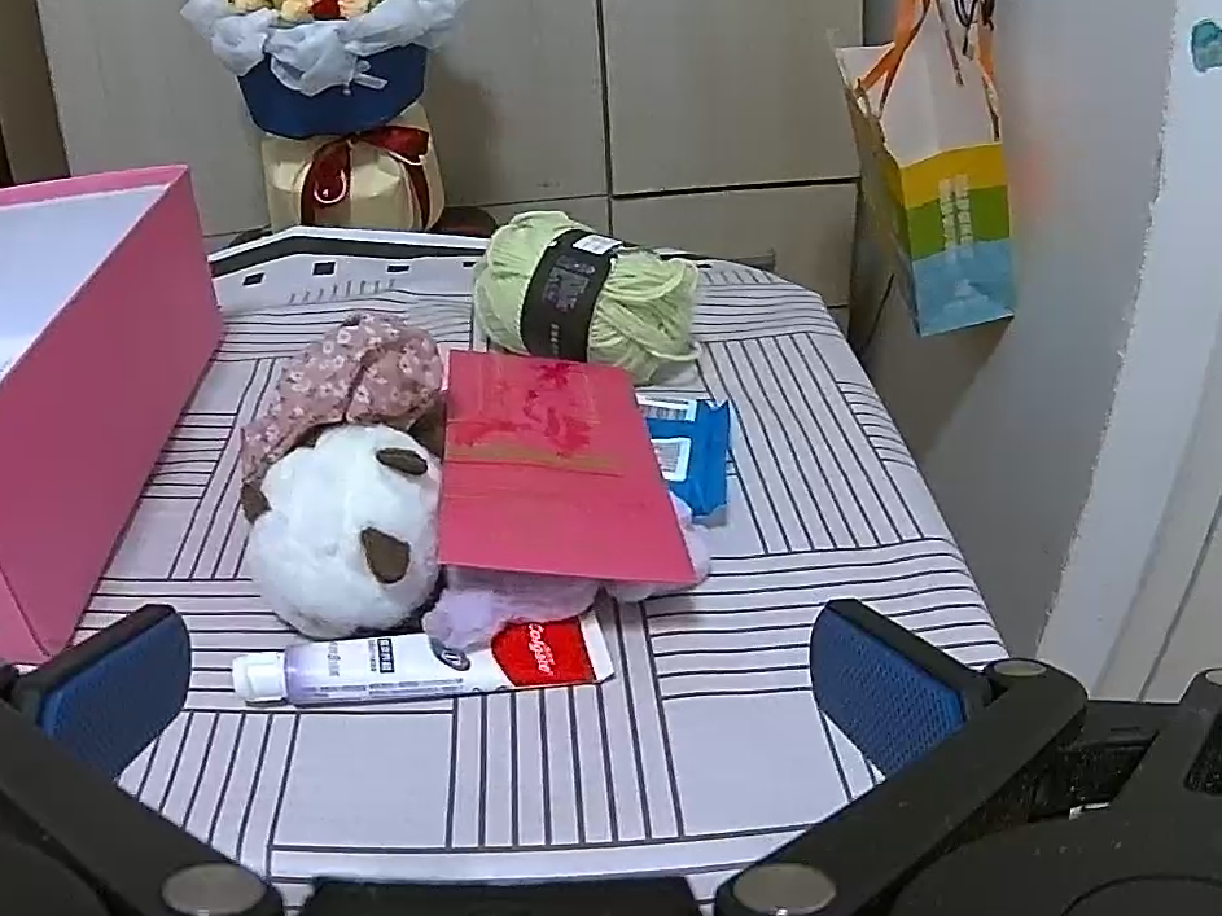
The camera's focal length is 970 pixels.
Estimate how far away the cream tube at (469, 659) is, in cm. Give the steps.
Actual size ≈ 13.5 cm
Endpoints: (233, 681), (606, 647)
Size in the image = √((606 − 233)² + (681 − 647)²) = 375 px
Distance = focal length × actual size / size in the image = 970 × 13.5 / 375 = 34.9 cm
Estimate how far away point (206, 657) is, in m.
0.36
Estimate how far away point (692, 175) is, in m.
1.24
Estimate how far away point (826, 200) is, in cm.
125.9
